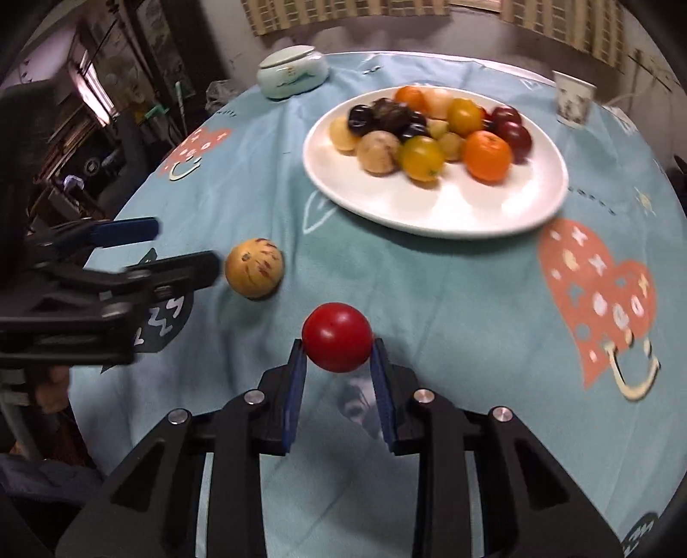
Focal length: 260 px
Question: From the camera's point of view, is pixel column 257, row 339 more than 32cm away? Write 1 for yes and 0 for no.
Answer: 0

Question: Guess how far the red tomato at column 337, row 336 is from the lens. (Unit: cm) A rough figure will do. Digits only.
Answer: 11

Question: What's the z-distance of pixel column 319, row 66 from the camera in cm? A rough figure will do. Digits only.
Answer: 36

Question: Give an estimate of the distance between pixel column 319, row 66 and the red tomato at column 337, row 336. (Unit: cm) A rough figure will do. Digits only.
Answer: 48

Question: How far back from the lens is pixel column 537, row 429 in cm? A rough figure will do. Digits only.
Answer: 11

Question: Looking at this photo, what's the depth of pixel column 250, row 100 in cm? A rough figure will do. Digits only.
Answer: 42

